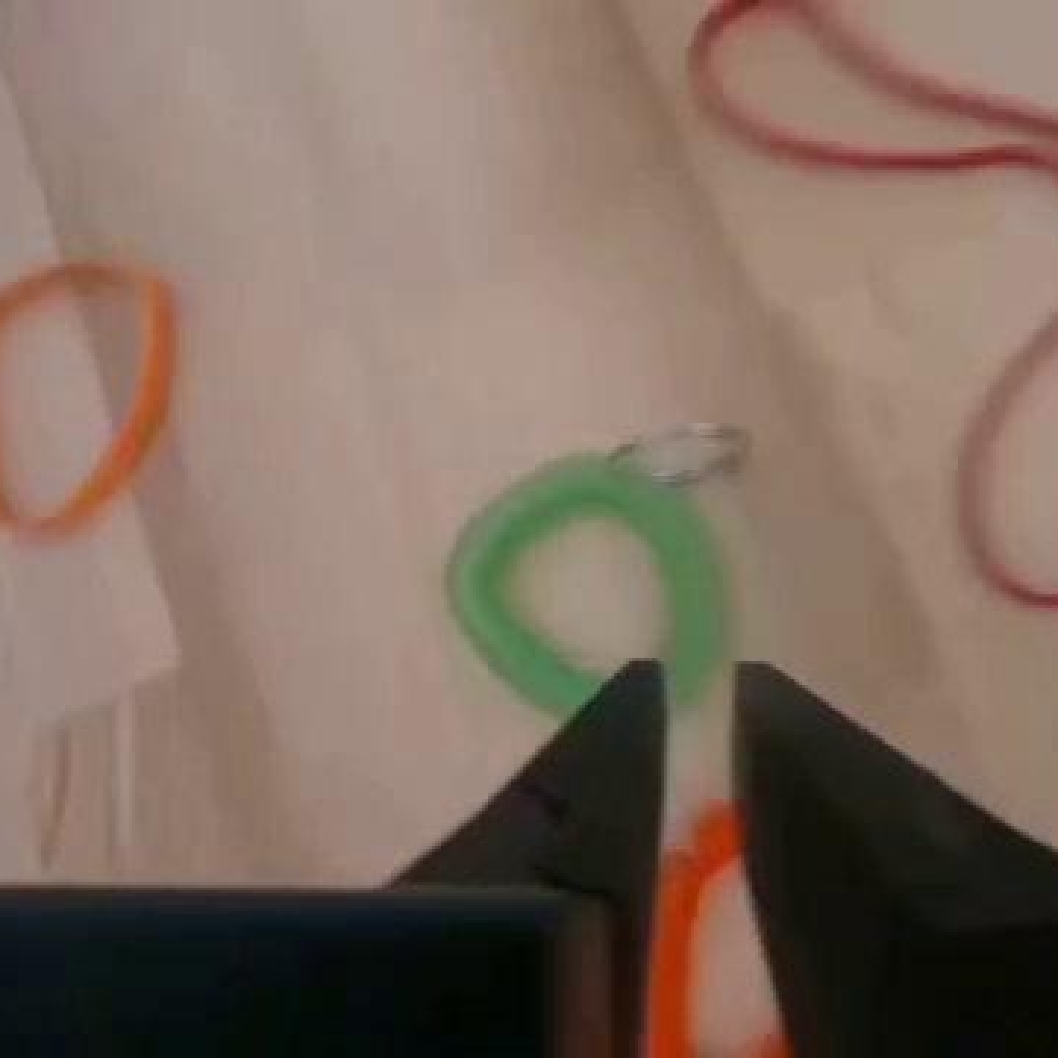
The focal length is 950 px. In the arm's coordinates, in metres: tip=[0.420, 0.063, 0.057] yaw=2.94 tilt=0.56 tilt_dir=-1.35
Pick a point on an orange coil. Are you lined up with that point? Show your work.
Orange coil: at (689, 912)
Spot straight below the gripper: (769, 687)
Gap right in the image ≈ -0.014 m
Gap up in the image ≈ -0.040 m
Image right, in the arm's axes = (cos(yaw), sin(yaw)) = (cos(2.94), sin(2.94)) = (-0.980, 0.200)
Image up, in the arm's axes = (-sin(yaw), cos(yaw)) = (-0.200, -0.980)
Move = gap right * image right + gap up * image up = -0.014 * (-0.980, 0.200) + (-0.040) * (-0.200, -0.980) = (0.022, 0.036) m
New position = tip + move = (0.420, 0.063) + (0.022, 0.036) = (0.442, 0.099) m
Length of the move = sqrt(0.022^2 + 0.036^2) = 0.042 m
Lined up (within 0.02 m)? 0.042 >= 0.02, so no
